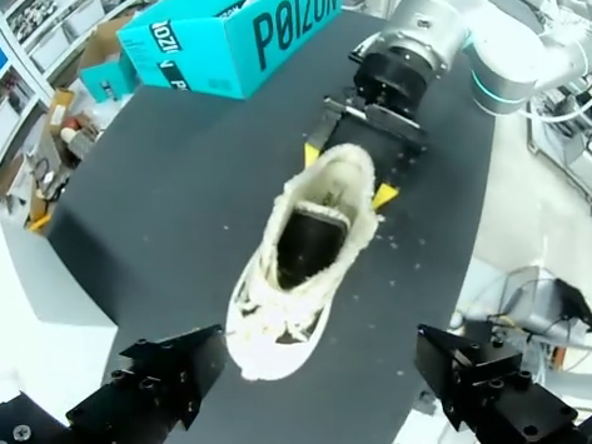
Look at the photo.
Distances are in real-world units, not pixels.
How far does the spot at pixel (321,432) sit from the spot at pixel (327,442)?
16mm
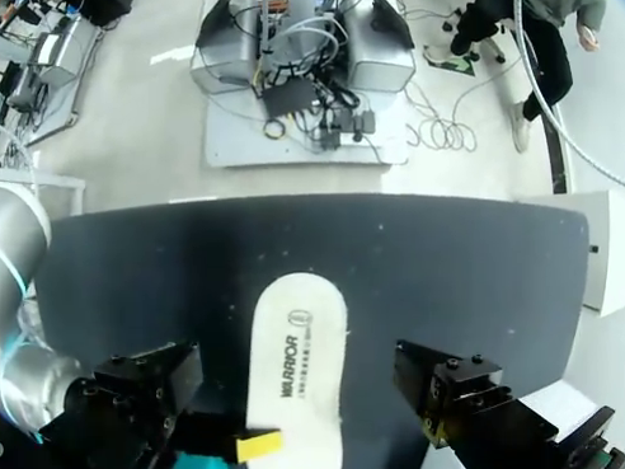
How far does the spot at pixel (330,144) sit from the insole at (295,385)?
879mm
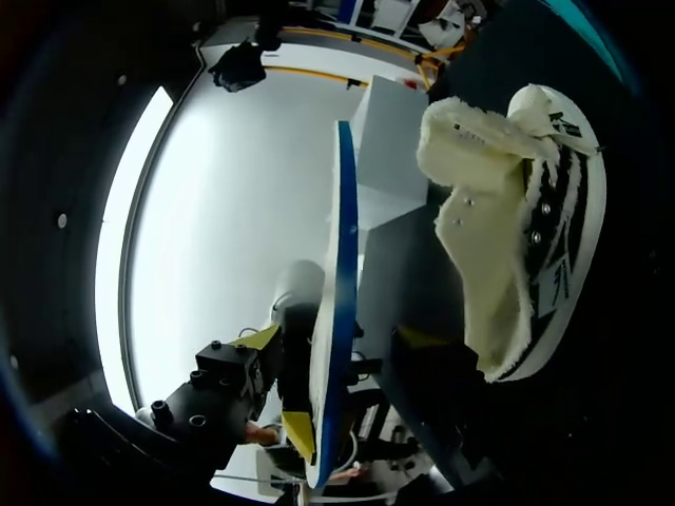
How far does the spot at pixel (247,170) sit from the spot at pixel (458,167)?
1663mm
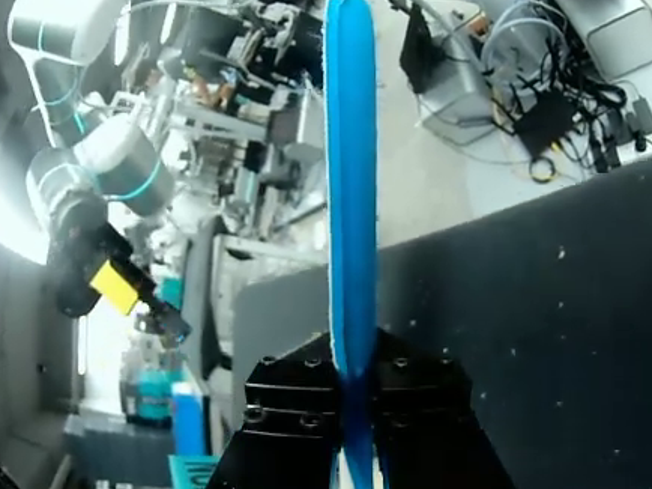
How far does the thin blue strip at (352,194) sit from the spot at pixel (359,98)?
22mm
